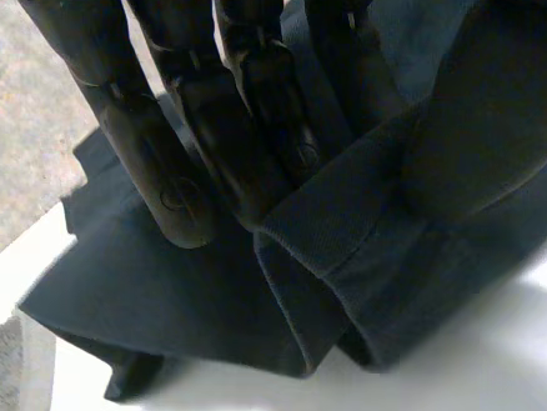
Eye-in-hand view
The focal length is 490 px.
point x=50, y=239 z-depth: 21.2 in.
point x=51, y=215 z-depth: 23.6 in.
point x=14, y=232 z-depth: 23.9 in.
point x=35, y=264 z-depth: 20.0 in.
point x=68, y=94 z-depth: 24.1 in.
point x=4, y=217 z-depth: 23.6 in.
